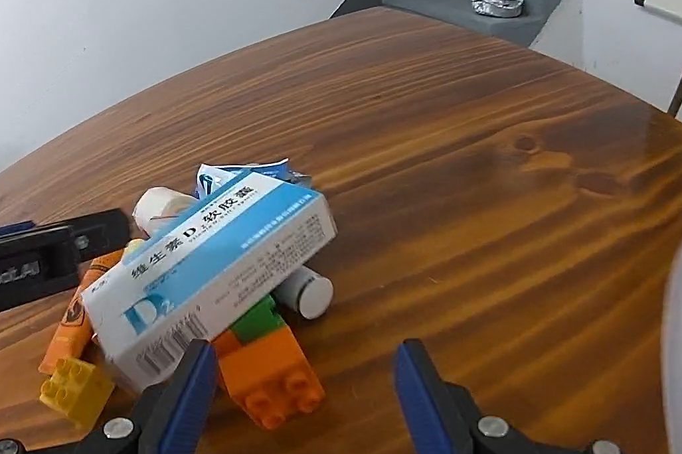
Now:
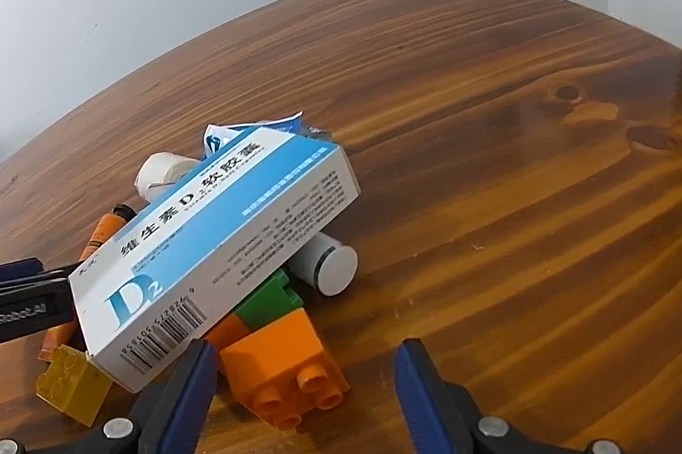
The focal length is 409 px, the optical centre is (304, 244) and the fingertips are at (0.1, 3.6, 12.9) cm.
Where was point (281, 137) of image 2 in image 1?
[271, 182]
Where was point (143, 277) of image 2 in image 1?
[155, 296]
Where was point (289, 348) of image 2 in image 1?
[277, 358]
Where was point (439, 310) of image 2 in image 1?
[402, 332]
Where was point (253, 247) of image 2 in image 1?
[249, 275]
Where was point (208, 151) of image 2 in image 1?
[201, 188]
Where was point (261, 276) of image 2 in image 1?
[254, 299]
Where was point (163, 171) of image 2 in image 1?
[161, 205]
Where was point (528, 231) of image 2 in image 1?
[481, 266]
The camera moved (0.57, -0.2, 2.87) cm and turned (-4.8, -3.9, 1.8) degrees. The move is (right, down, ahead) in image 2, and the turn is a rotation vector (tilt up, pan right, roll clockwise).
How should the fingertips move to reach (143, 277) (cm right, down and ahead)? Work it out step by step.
Same point in image 1: (155, 296)
Lens distortion: small
Without the rotation = (155, 296) rotated by (4.8, 3.9, -1.8) degrees = (188, 265)
Disparity in x = 188 - 143 = 45 px
Pixels from centre = 188 - 304 = -116 px
Depth = (focal length * move right - pixels from centre * move ahead) / disparity = (409 * 0.57 - (-116) * 2.87) / 45 = (233.13 - (-332.92)) / 45 = 566.05 / 45 = 12.6 cm
Right of the camera ~ -5.3 cm
Down from the camera ~ 1.1 cm
Offset = (right, down, depth) - fingertips = (-5.3, 1.1, 12.6) - (0.1, 3.6, 12.9) = (-5.4, -2.5, -0.3) cm
Between the fingers? no
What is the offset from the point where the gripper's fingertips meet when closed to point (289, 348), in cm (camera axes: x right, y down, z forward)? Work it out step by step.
Same point in image 1: (277, 358)
Lens distortion: small
Without the rotation = (277, 358) rotated by (4.8, 3.9, -1.8) degrees = (308, 322)
Disparity in y = 322 - 348 = -26 px
Pixels from centre = 322 - 244 = 78 px
Depth = (focal length * move down - pixels from centre * move ahead) / disparity = (409 * (-0.2) - 78 * 2.87) / (-26) = (-81.8 - 223.86) / (-26) = -305.66 / (-26) = 11.8 cm
Right of the camera = (x - centre x) * depth / focal length = (289 - 304) * 11.8 / 409 = -0.4 cm
Down from the camera = (y - centre y) * depth / focal length = (348 - 244) * 11.8 / 409 = 3.0 cm
Offset = (right, down, depth) - fingertips = (-0.4, 3.0, 11.8) - (0.1, 3.6, 12.9) = (-0.5, -0.6, -1.1) cm
Between the fingers? yes
